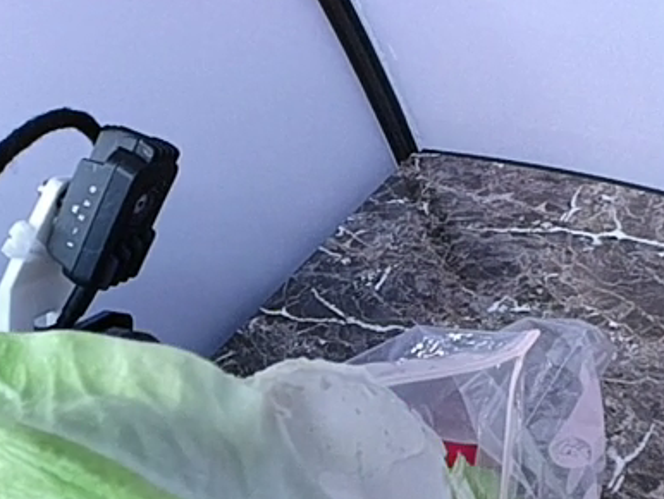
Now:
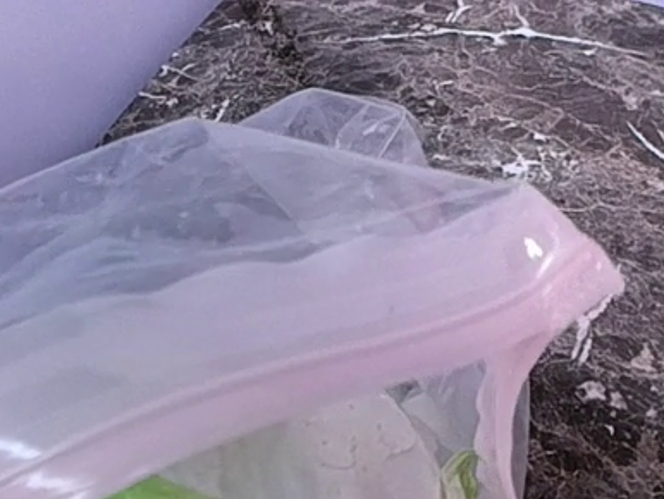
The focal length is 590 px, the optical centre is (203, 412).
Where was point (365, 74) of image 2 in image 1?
[494, 261]
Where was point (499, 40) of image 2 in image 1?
[597, 240]
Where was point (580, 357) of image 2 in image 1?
[614, 487]
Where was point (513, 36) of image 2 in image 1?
[608, 238]
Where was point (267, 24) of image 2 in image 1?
[424, 205]
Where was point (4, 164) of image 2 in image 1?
[209, 288]
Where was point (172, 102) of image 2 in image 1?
[346, 261]
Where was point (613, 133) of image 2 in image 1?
out of view
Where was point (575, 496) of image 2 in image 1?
out of view
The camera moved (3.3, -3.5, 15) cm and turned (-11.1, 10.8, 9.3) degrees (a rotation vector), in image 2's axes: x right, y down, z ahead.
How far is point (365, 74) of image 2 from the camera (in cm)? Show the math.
In image 1: (494, 261)
Lens distortion: too large to triangulate
Estimated depth: about 41.4 cm
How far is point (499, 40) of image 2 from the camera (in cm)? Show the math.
In image 1: (597, 240)
Lens distortion: too large to triangulate
Estimated depth: about 36.7 cm
